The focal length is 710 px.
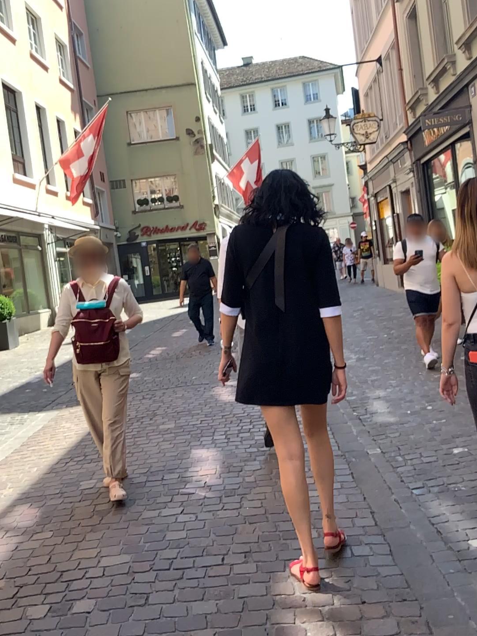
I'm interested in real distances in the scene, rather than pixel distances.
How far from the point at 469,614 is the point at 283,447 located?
90cm

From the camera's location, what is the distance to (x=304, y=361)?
113 inches

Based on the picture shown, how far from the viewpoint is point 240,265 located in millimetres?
3010

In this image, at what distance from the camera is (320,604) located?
2734 millimetres

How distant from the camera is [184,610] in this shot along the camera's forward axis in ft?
9.10

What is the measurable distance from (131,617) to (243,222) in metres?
1.61

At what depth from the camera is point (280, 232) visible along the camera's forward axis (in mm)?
2846

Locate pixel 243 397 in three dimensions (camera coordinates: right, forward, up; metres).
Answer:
(0.02, 2.92, -0.33)

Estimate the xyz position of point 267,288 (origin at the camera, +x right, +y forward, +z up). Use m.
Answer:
(0.12, 2.87, 0.12)

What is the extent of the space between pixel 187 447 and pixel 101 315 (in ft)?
4.31

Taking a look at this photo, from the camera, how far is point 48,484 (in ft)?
15.1

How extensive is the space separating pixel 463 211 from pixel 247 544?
1781 millimetres

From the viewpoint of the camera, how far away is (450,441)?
4683 millimetres

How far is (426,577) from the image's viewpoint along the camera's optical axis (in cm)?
289

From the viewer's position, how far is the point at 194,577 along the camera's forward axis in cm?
305

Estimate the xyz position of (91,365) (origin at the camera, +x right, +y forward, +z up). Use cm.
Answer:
(-87, 425, -28)

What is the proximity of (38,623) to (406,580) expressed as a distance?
56.7 inches
